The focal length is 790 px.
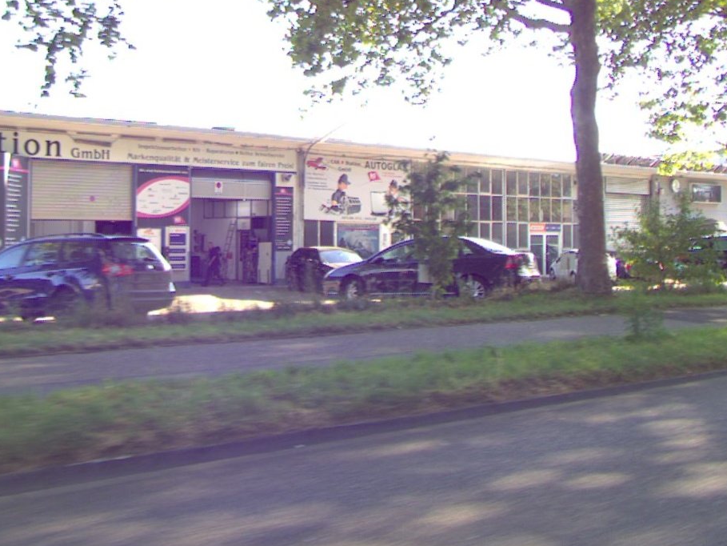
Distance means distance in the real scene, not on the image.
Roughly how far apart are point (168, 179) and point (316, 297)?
1477 centimetres

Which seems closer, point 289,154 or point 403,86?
point 403,86

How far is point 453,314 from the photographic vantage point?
1239 cm

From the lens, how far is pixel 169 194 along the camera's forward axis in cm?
2611

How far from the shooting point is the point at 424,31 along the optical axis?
17.7 meters

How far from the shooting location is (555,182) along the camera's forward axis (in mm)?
48647

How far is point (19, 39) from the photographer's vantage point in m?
11.1

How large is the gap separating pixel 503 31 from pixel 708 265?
8.02 m

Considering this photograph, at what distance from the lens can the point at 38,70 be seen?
12014 mm

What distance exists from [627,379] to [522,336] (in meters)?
1.22

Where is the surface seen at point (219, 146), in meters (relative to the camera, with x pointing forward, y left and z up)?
(27.36, 5.10, 4.32)

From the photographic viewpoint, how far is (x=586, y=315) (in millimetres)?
12979

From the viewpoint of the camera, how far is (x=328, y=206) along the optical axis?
100 feet

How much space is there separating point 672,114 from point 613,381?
2219cm

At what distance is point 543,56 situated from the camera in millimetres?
22084

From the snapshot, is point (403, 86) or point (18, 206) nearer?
point (403, 86)

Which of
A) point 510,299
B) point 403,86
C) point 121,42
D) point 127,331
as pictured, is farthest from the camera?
point 403,86

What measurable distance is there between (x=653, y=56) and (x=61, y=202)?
19.0 meters

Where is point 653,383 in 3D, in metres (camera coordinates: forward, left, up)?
(8.71, -2.84, -1.04)

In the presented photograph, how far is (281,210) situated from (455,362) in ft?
72.1

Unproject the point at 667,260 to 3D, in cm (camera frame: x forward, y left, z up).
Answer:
(1898, -656, 32)

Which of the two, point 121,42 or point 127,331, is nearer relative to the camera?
point 127,331

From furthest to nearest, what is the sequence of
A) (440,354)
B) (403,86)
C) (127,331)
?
(403,86) → (127,331) → (440,354)
